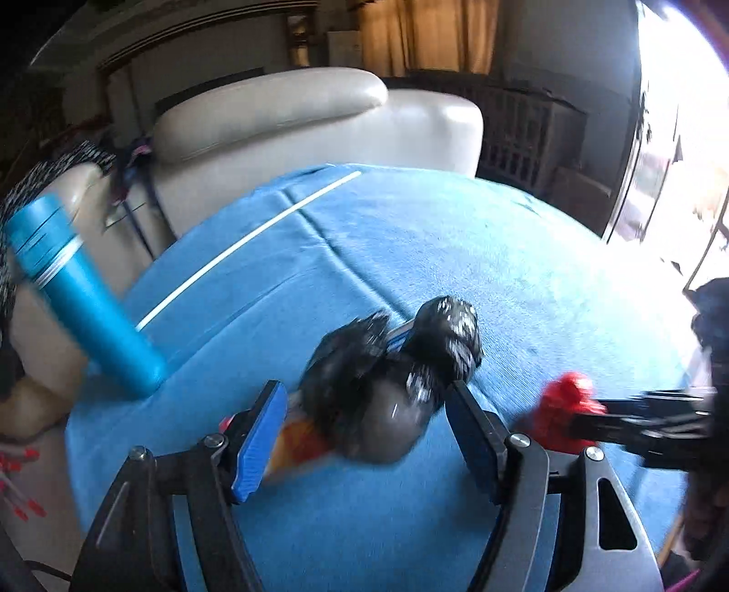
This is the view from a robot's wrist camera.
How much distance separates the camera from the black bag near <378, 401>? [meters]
The distance between the lens and the black bag near <378, 401> is 0.138m.
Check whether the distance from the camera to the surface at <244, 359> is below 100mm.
No.
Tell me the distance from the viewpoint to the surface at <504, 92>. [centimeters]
The surface at <504, 92> lies at roughly 119.7cm from the camera.
